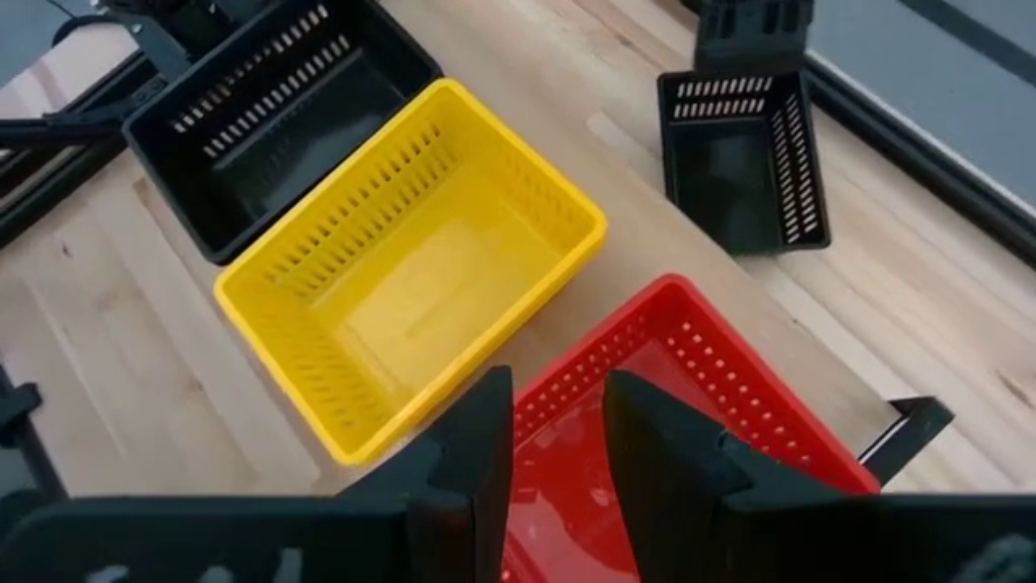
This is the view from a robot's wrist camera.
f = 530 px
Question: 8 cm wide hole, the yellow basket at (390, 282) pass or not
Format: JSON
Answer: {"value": false}

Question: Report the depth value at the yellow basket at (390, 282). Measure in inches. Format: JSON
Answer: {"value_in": 11.7}

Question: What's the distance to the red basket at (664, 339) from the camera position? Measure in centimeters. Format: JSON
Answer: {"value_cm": 25.4}

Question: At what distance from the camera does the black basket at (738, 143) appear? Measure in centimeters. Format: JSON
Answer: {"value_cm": 45.7}

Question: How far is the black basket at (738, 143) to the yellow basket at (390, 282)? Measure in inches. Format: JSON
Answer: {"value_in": 13.2}

